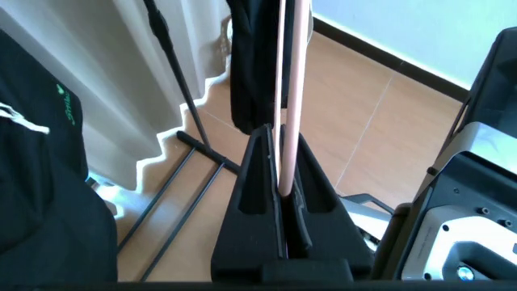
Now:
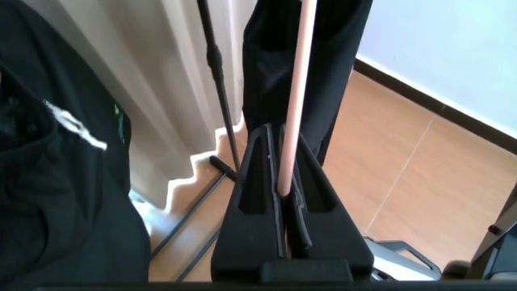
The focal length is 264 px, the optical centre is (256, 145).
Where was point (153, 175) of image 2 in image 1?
[118, 157]
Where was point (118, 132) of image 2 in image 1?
[65, 113]
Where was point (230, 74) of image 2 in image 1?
[187, 45]
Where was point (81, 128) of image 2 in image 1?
[13, 111]
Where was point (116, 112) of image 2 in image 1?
[60, 92]
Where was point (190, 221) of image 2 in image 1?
[163, 198]
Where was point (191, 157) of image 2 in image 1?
[158, 135]
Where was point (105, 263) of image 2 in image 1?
[66, 249]
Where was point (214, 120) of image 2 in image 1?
[176, 95]
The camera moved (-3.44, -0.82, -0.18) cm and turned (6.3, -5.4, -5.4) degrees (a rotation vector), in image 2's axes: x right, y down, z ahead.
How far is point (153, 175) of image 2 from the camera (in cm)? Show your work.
In image 1: (118, 157)
Lens distortion: small
Without the rotation = (118, 157) rotated by (-6.3, 5.4, 5.4) degrees = (145, 174)
Disparity in x = 145 - 153 = -8 px, too small to triangulate
Depth ≈ 106.5 cm
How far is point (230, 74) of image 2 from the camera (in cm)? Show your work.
In image 1: (187, 45)
Lens distortion: small
Without the rotation = (187, 45) rotated by (-6.3, 5.4, 5.4) degrees = (223, 74)
Disparity in x = 223 - 230 = -7 px, too small to triangulate
Depth ≈ 103.5 cm
